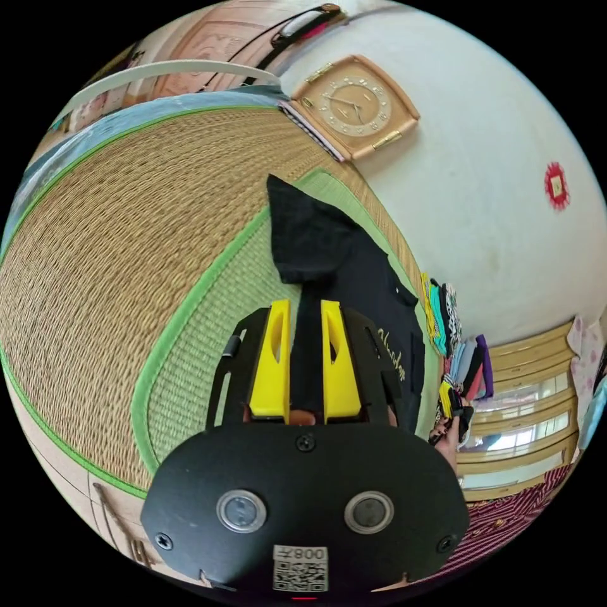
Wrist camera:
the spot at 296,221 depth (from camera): 339 millimetres
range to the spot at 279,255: 293 millimetres
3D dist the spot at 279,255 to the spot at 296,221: 104 millimetres
